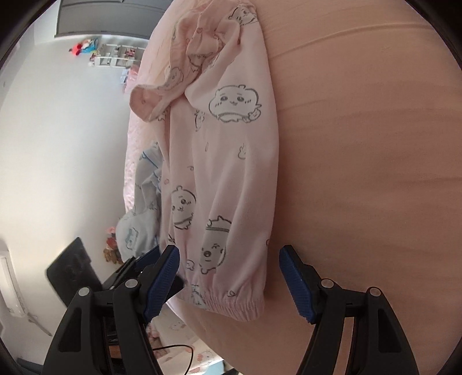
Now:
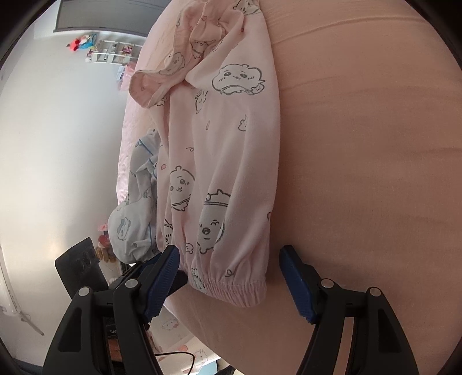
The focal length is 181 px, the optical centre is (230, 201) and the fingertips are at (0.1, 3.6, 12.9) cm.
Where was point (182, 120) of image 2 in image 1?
[182, 137]
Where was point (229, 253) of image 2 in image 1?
[231, 275]
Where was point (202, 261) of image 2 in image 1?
[203, 280]
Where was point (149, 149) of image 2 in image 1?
[153, 162]
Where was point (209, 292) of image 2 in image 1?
[210, 307]
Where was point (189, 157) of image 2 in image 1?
[189, 177]
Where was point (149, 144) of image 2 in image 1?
[153, 157]
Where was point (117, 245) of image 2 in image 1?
[126, 254]
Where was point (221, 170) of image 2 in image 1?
[221, 197]
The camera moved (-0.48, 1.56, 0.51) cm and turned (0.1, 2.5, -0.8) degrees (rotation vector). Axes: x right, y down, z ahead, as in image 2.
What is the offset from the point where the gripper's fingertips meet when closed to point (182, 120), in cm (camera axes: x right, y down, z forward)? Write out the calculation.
In image 1: (182, 137)
Lens distortion: too large to triangulate
Depth ≈ 16.1 cm
Right of the camera ≈ -4.7 cm
Down from the camera ≈ -8.1 cm
Offset = (right, down, depth) - fingertips = (-4.7, -8.1, 16.1) - (0.1, 3.6, 12.9) = (-4.8, -11.7, 3.2) cm
Is that point where the fingertips would close? no
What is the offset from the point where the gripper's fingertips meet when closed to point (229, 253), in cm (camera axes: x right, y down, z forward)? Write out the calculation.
In image 1: (231, 275)
Lens distortion: too large to triangulate
Depth ≈ 10.9 cm
Right of the camera = (x - centre x) * depth / focal length = (229 - 230) * 10.9 / 181 = -0.1 cm
Down from the camera = (y - centre y) * depth / focal length = (253 - 201) * 10.9 / 181 = 3.1 cm
Offset = (right, down, depth) - fingertips = (-0.1, 3.1, 10.9) - (0.1, 3.6, 12.9) = (-0.2, -0.5, -2.0) cm
Is that point where the fingertips would close? yes
